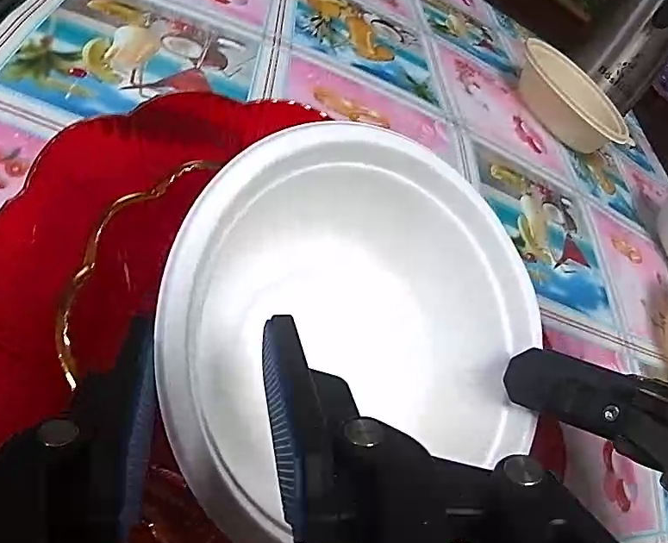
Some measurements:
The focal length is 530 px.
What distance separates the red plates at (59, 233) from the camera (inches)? 5.4 in
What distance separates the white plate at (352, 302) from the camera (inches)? 6.9 in
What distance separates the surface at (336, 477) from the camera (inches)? 3.1 in
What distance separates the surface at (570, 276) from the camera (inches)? 13.8 in
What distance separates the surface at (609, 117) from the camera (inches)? 20.4 in
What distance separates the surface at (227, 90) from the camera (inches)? 10.9 in
